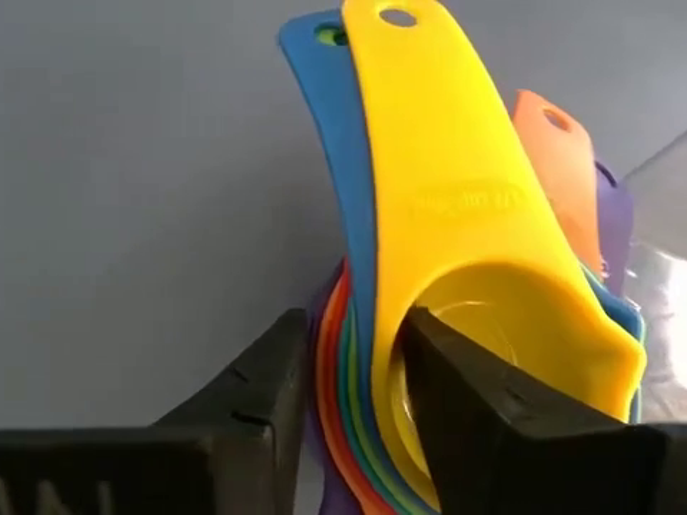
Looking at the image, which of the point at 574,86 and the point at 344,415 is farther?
the point at 574,86

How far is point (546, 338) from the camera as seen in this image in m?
0.098

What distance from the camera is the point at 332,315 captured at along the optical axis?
102 mm

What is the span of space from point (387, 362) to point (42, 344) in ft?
0.273

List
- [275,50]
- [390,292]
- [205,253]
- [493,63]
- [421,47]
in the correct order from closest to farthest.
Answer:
[390,292] → [421,47] → [205,253] → [275,50] → [493,63]

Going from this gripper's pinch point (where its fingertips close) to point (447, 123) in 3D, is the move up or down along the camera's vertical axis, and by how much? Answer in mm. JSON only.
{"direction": "up", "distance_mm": 47}

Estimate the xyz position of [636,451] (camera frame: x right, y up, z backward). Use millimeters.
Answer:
(26, -17, -42)

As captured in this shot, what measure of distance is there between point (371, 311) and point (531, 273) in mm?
32

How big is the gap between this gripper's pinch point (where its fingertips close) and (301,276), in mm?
33

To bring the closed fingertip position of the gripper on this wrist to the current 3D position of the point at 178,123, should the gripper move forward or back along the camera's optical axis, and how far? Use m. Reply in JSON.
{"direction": "forward", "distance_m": 0.026}

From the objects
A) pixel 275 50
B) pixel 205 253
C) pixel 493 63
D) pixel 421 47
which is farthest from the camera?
pixel 493 63

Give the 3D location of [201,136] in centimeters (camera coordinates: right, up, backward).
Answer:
(-4.2, 3.6, -13.6)

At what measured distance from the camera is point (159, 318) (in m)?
0.118

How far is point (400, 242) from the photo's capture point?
0.088m

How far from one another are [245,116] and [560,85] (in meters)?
0.131

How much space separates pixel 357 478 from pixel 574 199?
0.084 m

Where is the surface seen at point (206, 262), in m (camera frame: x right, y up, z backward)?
(-0.037, -0.001, -0.126)

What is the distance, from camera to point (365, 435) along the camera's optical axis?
9.4 centimetres

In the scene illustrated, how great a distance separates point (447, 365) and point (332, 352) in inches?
1.05

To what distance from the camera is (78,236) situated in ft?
0.383

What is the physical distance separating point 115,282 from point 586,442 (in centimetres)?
10.8

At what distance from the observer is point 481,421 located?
0.228 feet

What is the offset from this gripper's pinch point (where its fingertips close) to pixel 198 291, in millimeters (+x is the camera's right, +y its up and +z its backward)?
(-44, 10, -13)

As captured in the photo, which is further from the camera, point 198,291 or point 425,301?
point 198,291

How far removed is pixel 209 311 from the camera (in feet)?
0.401

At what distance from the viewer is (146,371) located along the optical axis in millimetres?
113

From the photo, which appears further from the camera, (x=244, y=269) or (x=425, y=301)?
(x=244, y=269)
